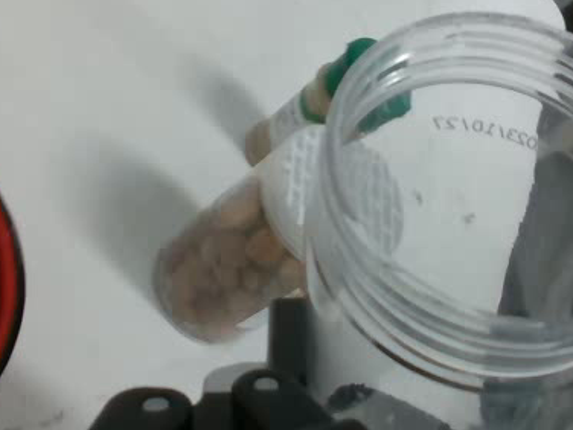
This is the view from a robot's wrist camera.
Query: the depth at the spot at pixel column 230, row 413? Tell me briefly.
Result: Depth: 14 centimeters.
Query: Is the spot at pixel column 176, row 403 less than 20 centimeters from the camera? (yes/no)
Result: yes
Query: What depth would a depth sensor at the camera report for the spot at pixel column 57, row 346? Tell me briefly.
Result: It's 42 centimeters away.
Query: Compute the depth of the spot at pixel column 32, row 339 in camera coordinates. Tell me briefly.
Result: I'd say 41 centimeters.
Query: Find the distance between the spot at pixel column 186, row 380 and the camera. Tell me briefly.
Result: Depth: 45 centimeters.
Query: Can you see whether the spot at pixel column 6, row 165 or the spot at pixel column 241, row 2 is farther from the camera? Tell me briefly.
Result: The farther one is the spot at pixel column 241, row 2.
